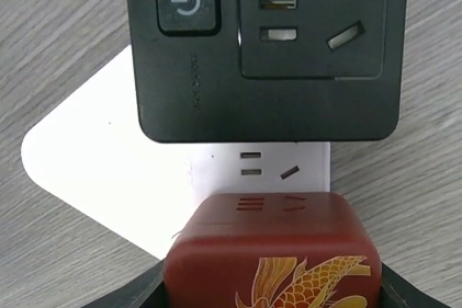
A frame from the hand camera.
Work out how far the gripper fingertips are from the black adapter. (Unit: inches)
3.0 inches
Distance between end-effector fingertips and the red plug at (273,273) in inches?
1.7 inches
